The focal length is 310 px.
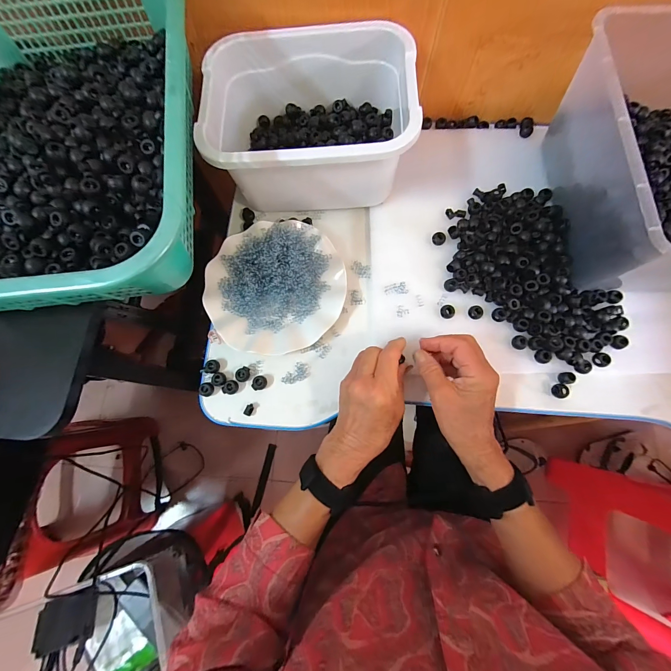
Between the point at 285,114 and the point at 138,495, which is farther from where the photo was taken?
the point at 138,495

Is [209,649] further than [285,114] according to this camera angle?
No

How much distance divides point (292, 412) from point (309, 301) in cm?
14.5

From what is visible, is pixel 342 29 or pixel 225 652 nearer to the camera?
pixel 225 652

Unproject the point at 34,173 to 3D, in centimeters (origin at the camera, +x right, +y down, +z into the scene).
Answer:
(-27.0, -14.5, 27.3)

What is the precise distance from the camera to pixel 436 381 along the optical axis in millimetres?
323

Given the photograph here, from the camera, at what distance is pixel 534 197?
428 mm

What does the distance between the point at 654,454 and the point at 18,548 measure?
5.312 ft

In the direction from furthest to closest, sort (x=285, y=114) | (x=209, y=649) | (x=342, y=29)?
(x=285, y=114), (x=342, y=29), (x=209, y=649)

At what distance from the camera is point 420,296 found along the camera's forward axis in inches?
15.80

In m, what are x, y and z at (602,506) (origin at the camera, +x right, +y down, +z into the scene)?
(0.658, 0.420, 0.751)

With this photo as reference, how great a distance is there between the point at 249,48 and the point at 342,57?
0.117m

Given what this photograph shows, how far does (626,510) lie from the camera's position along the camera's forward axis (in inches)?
27.95

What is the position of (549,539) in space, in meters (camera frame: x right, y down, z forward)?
(0.202, 0.193, 0.289)

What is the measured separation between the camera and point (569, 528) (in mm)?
800

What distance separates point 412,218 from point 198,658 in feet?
1.657

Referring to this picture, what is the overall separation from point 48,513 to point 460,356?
127.6 centimetres

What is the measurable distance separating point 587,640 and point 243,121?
2.260 ft

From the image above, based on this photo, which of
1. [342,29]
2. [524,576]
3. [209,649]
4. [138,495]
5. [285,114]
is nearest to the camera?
[209,649]

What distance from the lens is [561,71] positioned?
0.417 metres

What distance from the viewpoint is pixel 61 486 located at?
96.2 cm

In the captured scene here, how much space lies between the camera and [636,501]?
27.48 inches

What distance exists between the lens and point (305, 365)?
396mm
